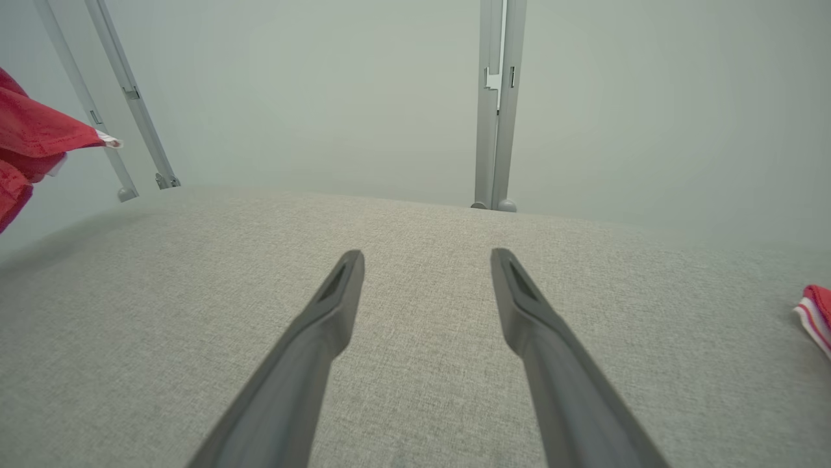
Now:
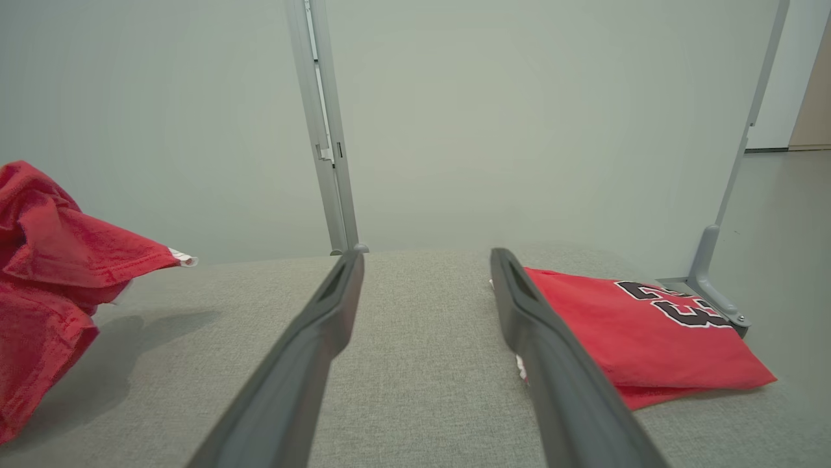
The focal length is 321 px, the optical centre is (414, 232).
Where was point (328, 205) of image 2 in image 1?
[482, 147]
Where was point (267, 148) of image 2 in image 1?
[425, 69]
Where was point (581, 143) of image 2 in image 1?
out of view
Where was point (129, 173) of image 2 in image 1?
[284, 89]
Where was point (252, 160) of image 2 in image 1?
[406, 83]
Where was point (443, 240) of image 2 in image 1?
[620, 215]
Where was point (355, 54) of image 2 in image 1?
out of view
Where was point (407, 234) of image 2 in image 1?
[572, 199]
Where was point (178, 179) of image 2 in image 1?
[329, 98]
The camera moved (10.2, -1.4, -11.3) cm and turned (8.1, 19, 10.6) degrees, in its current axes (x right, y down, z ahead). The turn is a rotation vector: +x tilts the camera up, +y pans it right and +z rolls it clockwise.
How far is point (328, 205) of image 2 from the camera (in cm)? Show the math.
Same point in image 1: (482, 147)
Lens distortion: small
With the camera's turn undone = (482, 147) rotated by (-8.1, -19, -10.6) degrees = (362, 194)
Shift in x = 362 - 328 = 34 px
Pixels from centre = 362 - 414 = -52 px
Depth = (focal length × move right - pixels from centre × move ahead) / shift = (321 × 10.2 - (-52) × (-11.3)) / 34 = (3274.2 - 587.6) / 34 = 2686.6 / 34 = 79.0 cm
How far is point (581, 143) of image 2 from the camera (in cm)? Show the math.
Same point in image 1: out of view, so can't triangulate
Depth by eye ≈ 75.2 cm
